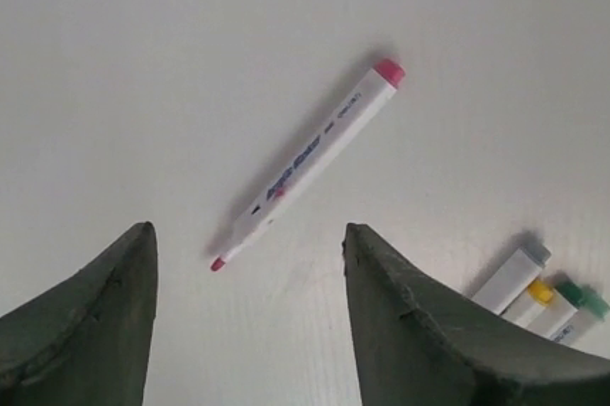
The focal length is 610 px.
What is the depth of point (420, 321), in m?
0.085
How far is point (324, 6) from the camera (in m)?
0.230
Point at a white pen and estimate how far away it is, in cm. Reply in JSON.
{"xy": [373, 91], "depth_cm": 23.7}
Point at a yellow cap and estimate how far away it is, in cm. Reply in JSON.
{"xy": [541, 293], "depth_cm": 26.4}
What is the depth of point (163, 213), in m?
0.256
